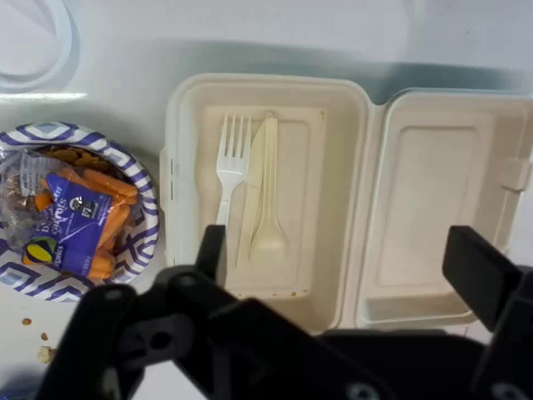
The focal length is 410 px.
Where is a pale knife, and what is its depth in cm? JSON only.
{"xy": [249, 218], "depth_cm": 37.4}
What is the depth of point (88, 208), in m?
0.314
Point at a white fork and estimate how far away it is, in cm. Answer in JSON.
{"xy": [233, 161], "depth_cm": 35.4}
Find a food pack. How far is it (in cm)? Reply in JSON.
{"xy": [371, 194], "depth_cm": 34.0}
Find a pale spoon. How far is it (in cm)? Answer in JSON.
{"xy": [269, 239], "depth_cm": 38.3}
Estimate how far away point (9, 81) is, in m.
0.307
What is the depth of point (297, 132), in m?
0.353
